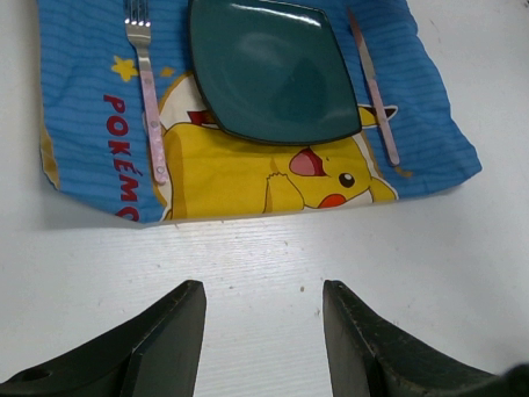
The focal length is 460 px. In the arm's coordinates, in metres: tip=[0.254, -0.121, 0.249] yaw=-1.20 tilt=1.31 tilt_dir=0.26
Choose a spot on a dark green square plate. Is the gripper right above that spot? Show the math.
Dark green square plate: at (269, 66)
Spot straight below the gripper: (155, 370)
Error right in the image ≈ 0.085 m
Error up in the image ≈ 0.310 m
Image right, in the arm's axes = (cos(yaw), sin(yaw)) = (cos(-1.20), sin(-1.20)) = (0.362, -0.932)
Image up, in the arm's axes = (-sin(yaw), cos(yaw)) = (0.932, 0.362)
Move = error right × image right + error up × image up = 0.085 × (0.362, -0.932) + 0.310 × (0.932, 0.362) = (0.320, 0.033) m
New position = tip + move = (0.254, -0.121) + (0.320, 0.033) = (0.574, -0.088) m
Length of the move = √(0.320² + 0.033²) = 0.322 m
Lined up (within 0.02 m)? 0.322 ≥ 0.02, so no
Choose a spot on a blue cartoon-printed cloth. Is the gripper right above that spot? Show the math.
Blue cartoon-printed cloth: at (94, 142)
Spot straight below the gripper: (155, 370)
Error right in the image ≈ -0.071 m
Error up in the image ≈ 0.180 m
Image right, in the arm's axes = (cos(yaw), sin(yaw)) = (cos(-1.20), sin(-1.20)) = (0.362, -0.932)
Image up, in the arm's axes = (-sin(yaw), cos(yaw)) = (0.932, 0.362)
Move = error right × image right + error up × image up = -0.071 × (0.362, -0.932) + 0.180 × (0.932, 0.362) = (0.142, 0.131) m
New position = tip + move = (0.254, -0.121) + (0.142, 0.131) = (0.396, 0.010) m
Length of the move = √(0.142² + 0.131²) = 0.193 m
Lined up (within 0.02 m)? 0.193 ≥ 0.02, so no
